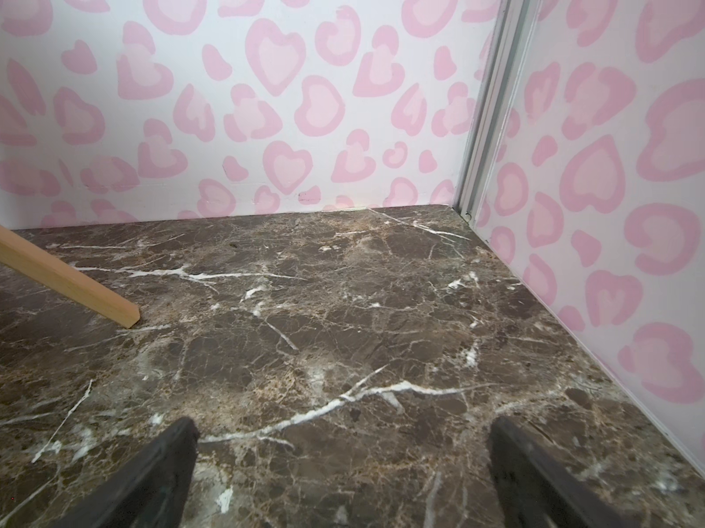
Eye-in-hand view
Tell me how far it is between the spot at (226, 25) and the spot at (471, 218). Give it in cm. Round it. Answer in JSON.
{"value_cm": 44}
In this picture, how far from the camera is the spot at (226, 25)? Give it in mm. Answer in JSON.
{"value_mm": 346}
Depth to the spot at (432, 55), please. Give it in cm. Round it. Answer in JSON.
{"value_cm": 40}
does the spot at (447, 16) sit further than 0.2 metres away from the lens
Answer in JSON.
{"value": true}
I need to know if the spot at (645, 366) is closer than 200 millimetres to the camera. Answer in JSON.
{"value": false}
